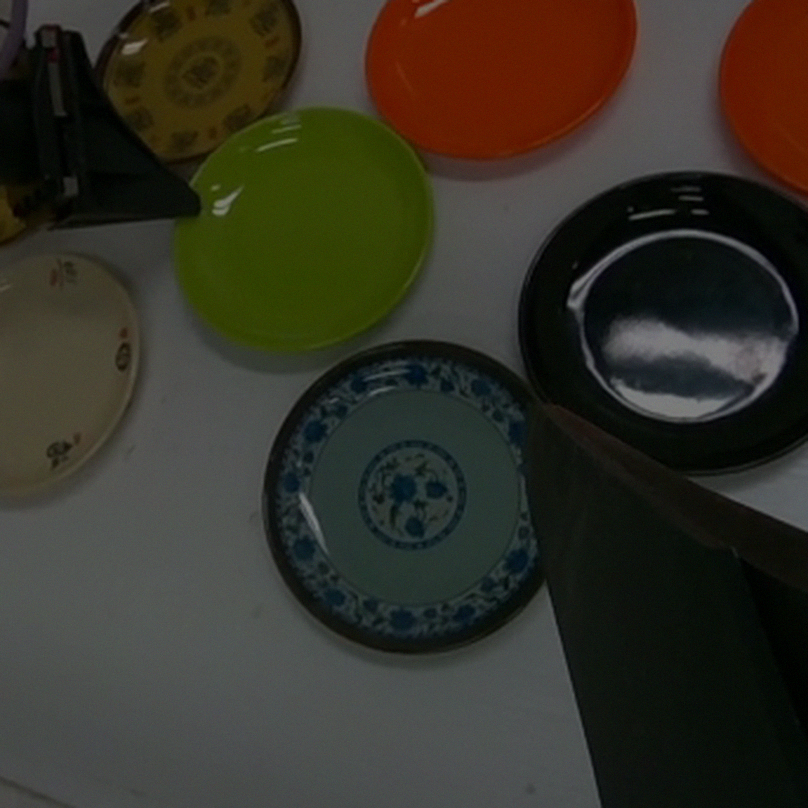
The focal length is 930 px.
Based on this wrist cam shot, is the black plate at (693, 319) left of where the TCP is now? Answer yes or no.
No.
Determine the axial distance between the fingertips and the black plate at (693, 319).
About 7.8 inches.
